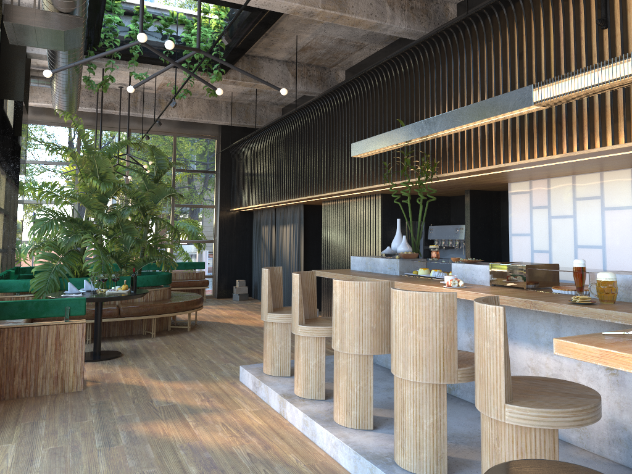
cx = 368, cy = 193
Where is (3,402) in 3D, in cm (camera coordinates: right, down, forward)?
(-313, 179, 470)

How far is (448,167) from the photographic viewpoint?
5548mm

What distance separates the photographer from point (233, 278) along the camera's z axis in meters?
12.8

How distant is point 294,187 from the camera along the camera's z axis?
9.34 m

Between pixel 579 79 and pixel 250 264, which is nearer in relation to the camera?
pixel 579 79

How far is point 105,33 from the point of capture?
305 inches

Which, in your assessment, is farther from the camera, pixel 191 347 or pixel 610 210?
pixel 191 347

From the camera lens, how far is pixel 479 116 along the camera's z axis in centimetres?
424

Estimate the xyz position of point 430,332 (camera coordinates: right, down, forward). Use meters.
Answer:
(0.33, 0.75, 2.93)

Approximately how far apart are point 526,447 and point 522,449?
0.02 metres

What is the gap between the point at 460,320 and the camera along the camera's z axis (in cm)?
435

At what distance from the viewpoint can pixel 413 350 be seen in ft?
9.72

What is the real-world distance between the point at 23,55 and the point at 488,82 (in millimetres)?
6462

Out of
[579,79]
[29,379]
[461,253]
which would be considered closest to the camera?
[579,79]

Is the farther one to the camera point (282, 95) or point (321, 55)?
point (282, 95)

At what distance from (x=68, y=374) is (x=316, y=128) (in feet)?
16.1

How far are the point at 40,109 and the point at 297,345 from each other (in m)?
9.67

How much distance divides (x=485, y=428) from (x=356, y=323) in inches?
53.3

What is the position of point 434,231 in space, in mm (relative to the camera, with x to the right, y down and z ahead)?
(941, 550, 7815)

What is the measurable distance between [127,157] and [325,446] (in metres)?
10.1

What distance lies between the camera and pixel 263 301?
511cm

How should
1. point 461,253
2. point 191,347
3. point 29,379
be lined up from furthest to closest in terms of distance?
point 461,253 → point 191,347 → point 29,379

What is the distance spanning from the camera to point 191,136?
12.7 meters
